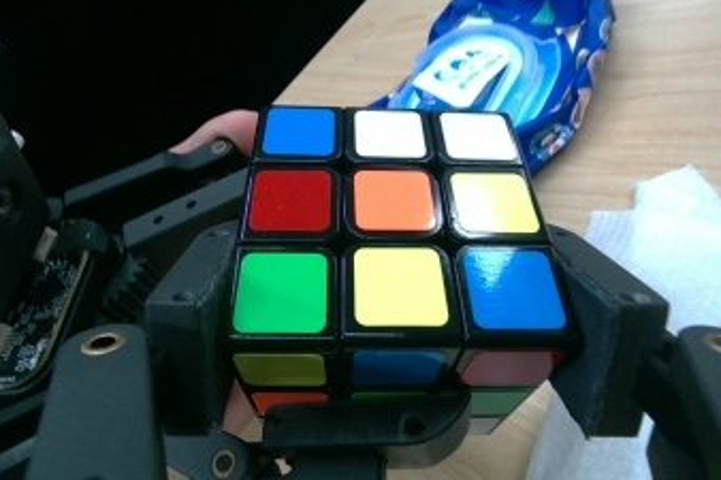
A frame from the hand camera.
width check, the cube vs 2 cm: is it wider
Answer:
yes
